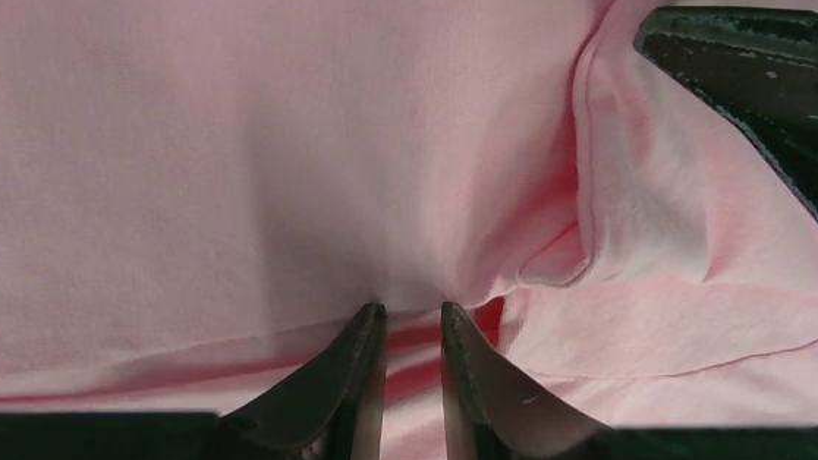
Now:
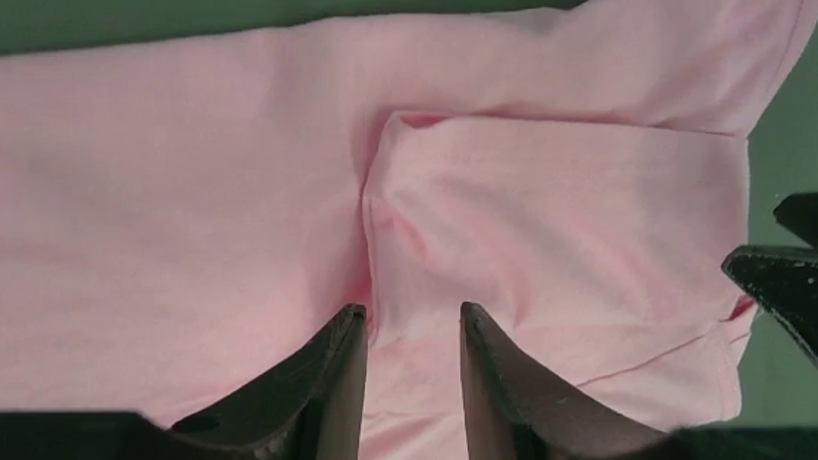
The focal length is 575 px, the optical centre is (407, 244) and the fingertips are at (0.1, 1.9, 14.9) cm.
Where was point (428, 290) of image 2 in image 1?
[654, 211]
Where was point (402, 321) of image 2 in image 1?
[623, 250]
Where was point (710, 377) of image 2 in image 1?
out of view
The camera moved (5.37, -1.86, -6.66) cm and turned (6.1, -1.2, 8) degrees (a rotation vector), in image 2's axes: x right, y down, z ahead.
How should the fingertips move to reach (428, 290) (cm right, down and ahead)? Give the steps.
In image 1: (654, 211)
Lens distortion: small
Corrected for the turn = (654, 211) rotated by (-6.1, 1.2, -8) degrees = (665, 237)
Disparity in x = 665 - 428 = 237 px
Pixels from centre = 665 - 407 = 258 px
Depth = (focal length * move right - pixels from centre * move ahead) / disparity = (575 * 5.37 - 258 * (-6.66)) / 237 = (3087.75 - (-1718.28)) / 237 = 4806.03 / 237 = 20.3 cm
Right of the camera = (x - centre x) * depth / focal length = (428 - 407) * 20.3 / 575 = 0.7 cm
Down from the camera = (y - centre y) * depth / focal length = (290 - 244) * 20.3 / 575 = 1.6 cm
From the fingertips = (right, down, depth) - fingertips = (0.7, 1.6, 20.3) - (0.1, 1.9, 14.9) = (0.6, -0.3, 5.4) cm
Between the fingers? no
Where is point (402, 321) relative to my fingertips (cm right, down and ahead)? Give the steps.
In image 1: (623, 250)
Lens distortion: small
Corrected for the turn = (623, 250) rotated by (-6.1, 1.2, -8) degrees = (641, 280)
Disparity in x = 641 - 402 = 239 px
Pixels from centre = 641 - 407 = 234 px
Depth = (focal length * move right - pixels from centre * move ahead) / disparity = (575 * 5.37 - 234 * (-6.66)) / 239 = (3087.75 - (-1558.44)) / 239 = 4646.19 / 239 = 19.4 cm
Right of the camera = (x - centre x) * depth / focal length = (402 - 407) * 19.4 / 575 = -0.2 cm
Down from the camera = (y - centre y) * depth / focal length = (321 - 244) * 19.4 / 575 = 2.6 cm
From the fingertips = (right, down, depth) - fingertips = (-0.2, 2.6, 19.4) - (0.1, 1.9, 14.9) = (-0.3, 0.7, 4.5) cm
Between the fingers? no
